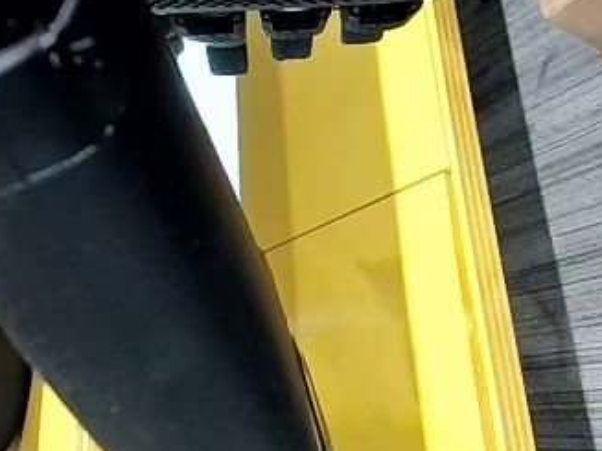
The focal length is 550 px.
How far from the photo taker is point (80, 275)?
74mm

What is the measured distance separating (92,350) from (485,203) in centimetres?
62.7

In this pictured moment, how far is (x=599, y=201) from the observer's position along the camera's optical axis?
2.307 ft

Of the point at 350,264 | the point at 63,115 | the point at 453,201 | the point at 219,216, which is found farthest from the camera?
the point at 350,264

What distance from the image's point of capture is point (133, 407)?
0.089 m

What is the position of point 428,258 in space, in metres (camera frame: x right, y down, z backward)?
(0.139, 0.034, -0.645)

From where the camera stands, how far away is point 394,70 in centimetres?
73.7

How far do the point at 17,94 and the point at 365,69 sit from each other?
768 mm

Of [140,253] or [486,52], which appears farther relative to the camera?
[486,52]

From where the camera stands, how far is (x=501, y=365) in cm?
59.1

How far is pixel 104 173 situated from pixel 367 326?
66.2 centimetres

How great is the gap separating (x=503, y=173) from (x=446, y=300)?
0.274 m

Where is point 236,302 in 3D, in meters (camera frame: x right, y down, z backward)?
(-0.011, 0.012, -0.090)

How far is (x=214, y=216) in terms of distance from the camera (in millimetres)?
82

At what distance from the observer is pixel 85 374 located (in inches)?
3.32

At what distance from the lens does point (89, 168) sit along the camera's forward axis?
6.6 centimetres

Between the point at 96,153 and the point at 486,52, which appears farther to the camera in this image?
the point at 486,52

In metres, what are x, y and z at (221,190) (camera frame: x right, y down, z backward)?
(-0.012, -0.006, -0.083)

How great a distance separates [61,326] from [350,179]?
2.332 ft

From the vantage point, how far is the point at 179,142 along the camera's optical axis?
0.237 feet

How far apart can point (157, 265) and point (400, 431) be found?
0.617 meters

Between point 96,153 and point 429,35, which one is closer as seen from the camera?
point 96,153

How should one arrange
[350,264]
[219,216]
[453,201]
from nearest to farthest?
[219,216] → [453,201] → [350,264]
